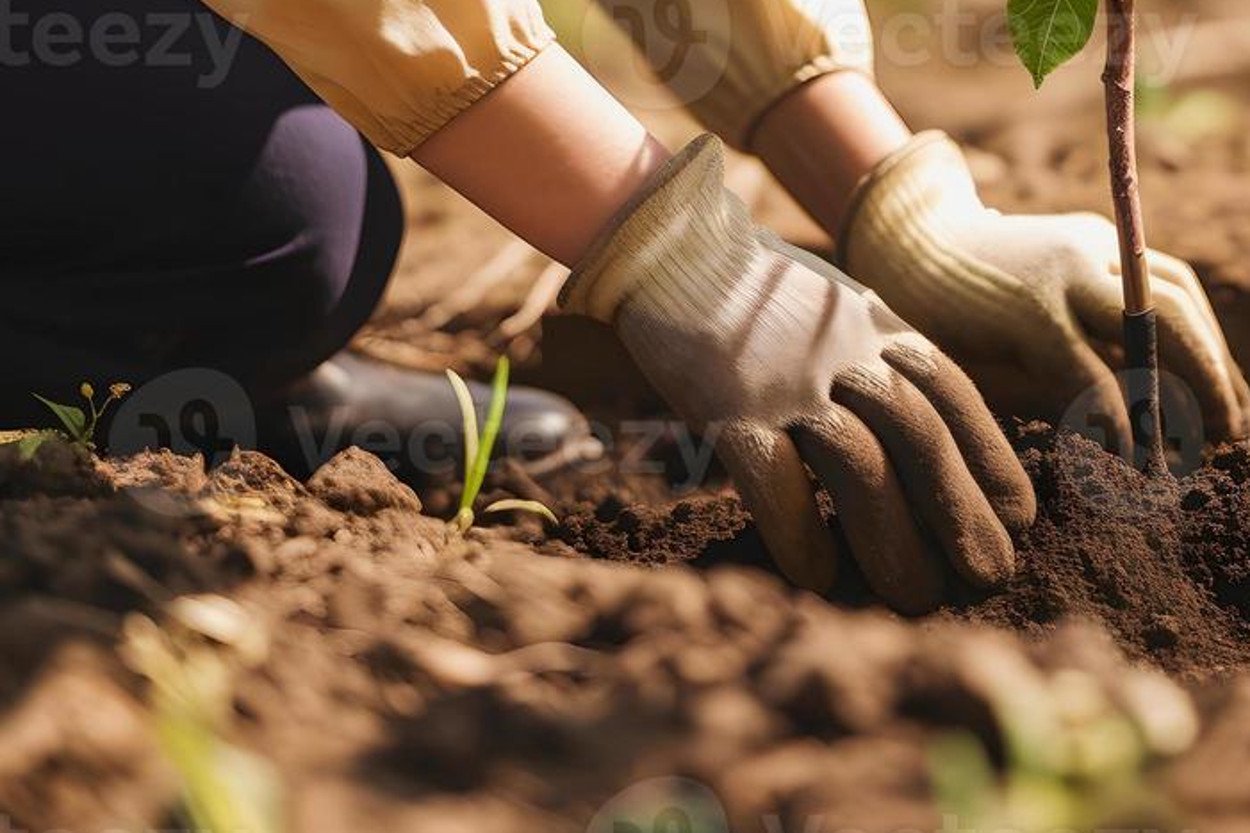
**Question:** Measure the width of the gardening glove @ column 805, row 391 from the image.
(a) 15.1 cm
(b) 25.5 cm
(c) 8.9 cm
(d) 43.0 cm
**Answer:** c

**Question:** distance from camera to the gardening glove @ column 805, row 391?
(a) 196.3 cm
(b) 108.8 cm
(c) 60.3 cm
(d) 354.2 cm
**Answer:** b

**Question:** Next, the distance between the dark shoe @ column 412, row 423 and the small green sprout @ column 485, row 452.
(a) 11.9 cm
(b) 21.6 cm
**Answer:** a

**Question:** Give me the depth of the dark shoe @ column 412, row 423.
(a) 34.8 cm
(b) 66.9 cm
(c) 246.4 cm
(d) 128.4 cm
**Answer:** d

